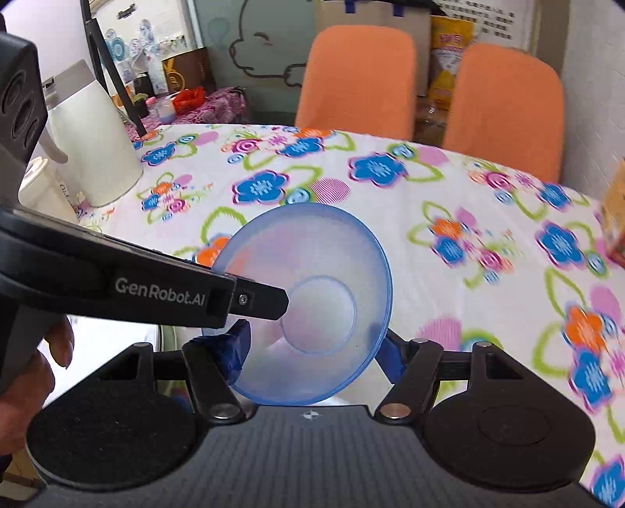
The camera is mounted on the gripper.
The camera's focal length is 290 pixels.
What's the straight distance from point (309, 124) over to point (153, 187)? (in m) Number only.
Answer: 0.625
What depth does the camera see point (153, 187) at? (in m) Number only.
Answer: 0.444
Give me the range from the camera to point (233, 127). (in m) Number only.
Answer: 0.550
